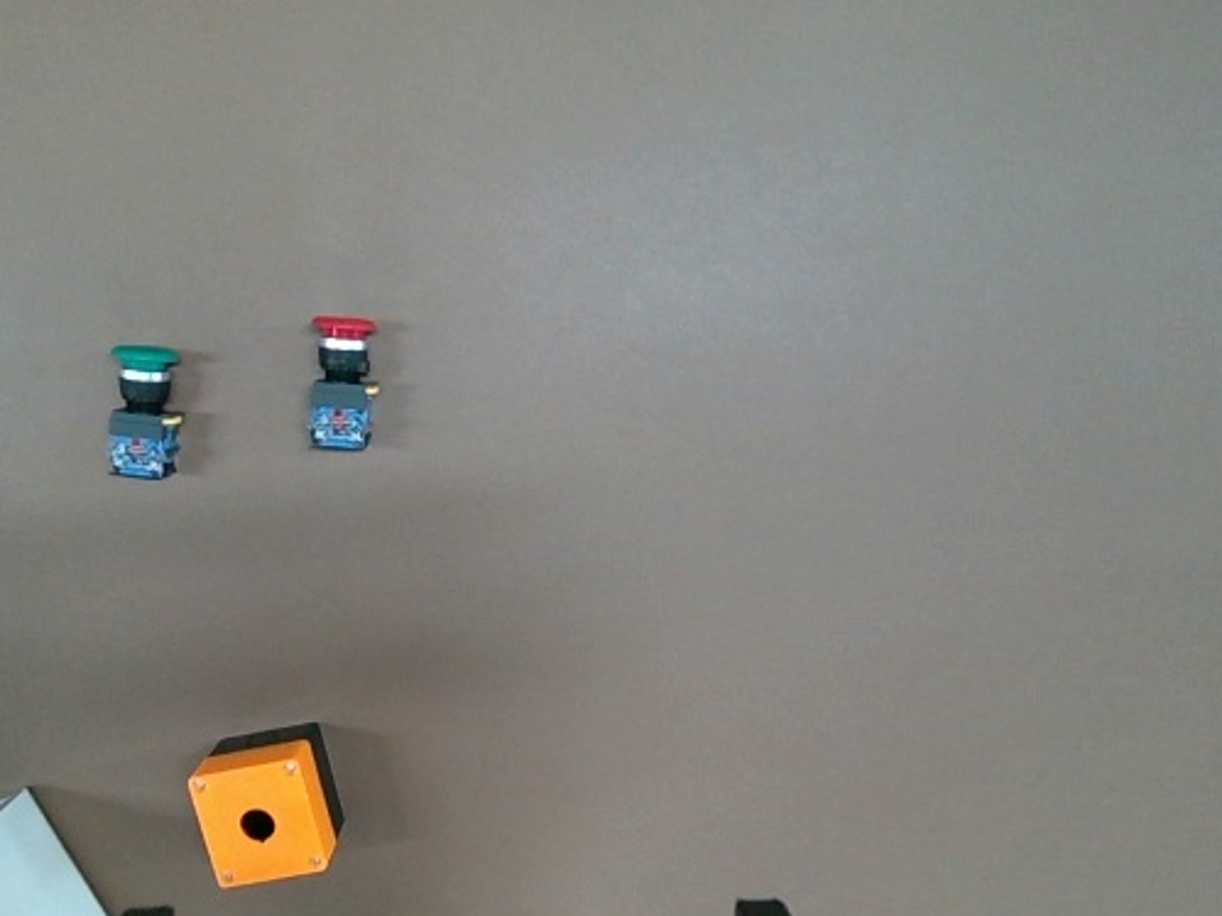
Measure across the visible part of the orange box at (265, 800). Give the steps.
Actual span: about 9.4 cm
Edges: (252, 736), (281, 877)
Apparent span = sqrt((281 - 252)^2 + (877 - 736)^2) = 144 px
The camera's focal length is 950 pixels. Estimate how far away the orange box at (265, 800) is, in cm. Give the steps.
Depth = focal length * actual span / apparent span = 950 * 9.4 / 144 = 62.0 cm
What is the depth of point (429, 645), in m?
0.63
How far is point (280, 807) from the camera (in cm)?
59.1
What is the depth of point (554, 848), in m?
0.66
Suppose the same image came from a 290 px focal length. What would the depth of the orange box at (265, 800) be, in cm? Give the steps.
Depth = focal length * actual span / apparent span = 290 * 9.4 / 144 = 18.9 cm
